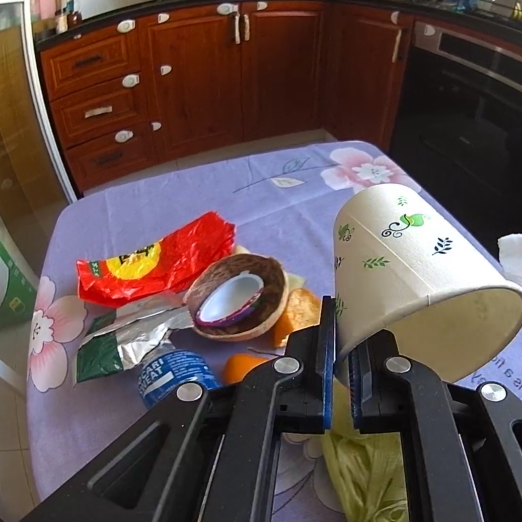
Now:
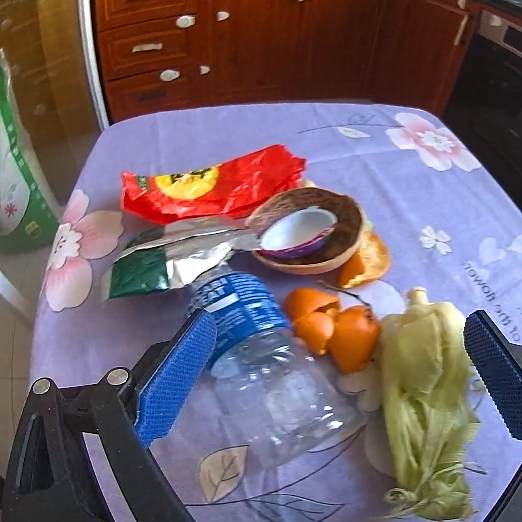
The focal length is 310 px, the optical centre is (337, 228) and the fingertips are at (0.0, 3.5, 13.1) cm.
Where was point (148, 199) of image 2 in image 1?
[98, 288]
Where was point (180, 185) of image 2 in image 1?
[128, 266]
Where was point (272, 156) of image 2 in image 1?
[206, 225]
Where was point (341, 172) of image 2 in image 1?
[274, 228]
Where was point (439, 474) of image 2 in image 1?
[382, 512]
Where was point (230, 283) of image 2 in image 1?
[166, 363]
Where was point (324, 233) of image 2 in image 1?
[252, 300]
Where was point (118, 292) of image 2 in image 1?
[83, 377]
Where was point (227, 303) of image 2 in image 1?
[164, 381]
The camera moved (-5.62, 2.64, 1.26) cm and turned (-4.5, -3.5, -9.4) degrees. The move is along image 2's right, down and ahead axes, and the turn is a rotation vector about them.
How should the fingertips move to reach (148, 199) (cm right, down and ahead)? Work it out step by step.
Same point in image 1: (98, 288)
Lens distortion: too large to triangulate
Depth by eye ≈ 22.8 cm
Right of the camera ≈ -16.1 cm
Down from the camera ≈ -2.5 cm
From the fingertips = (right, down, depth) - fingertips = (-16.1, -2.5, 22.8) - (0.0, 3.5, 13.1) = (-16.1, -6.0, 9.7) cm
Between the fingers? no
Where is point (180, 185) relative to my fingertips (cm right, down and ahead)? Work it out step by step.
Same point in image 1: (128, 266)
Lens distortion: too large to triangulate
Depth by eye ≈ 29.5 cm
Right of the camera ≈ -16.5 cm
Down from the camera ≈ -4.5 cm
From the fingertips = (right, down, depth) - fingertips = (-16.5, -4.5, 29.5) - (0.0, 3.5, 13.1) = (-16.5, -8.0, 16.4) cm
Between the fingers? no
